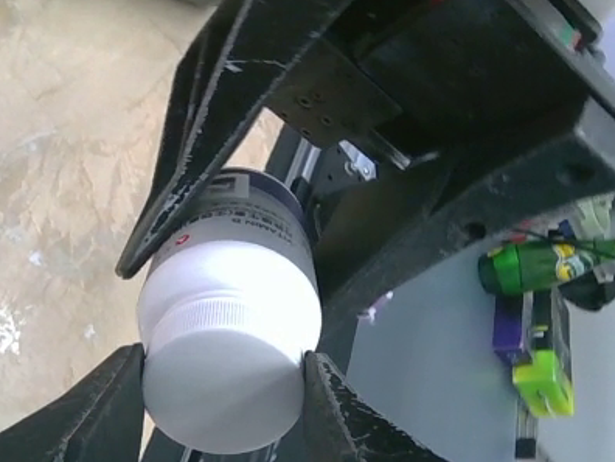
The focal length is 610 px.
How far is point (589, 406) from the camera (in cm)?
206.6
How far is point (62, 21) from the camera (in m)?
0.40
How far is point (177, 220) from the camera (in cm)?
17.2
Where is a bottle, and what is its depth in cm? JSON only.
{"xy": [533, 265], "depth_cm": 81.0}
